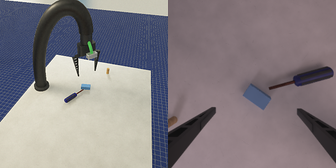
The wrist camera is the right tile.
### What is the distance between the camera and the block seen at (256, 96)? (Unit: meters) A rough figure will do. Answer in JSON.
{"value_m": 0.24}

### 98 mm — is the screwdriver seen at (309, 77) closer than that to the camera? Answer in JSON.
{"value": false}

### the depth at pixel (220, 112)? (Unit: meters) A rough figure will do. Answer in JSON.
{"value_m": 0.27}

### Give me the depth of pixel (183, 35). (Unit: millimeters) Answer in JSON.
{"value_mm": 247}

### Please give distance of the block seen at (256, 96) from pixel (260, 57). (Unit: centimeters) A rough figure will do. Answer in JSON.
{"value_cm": 9}

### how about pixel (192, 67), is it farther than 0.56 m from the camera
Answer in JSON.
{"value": false}

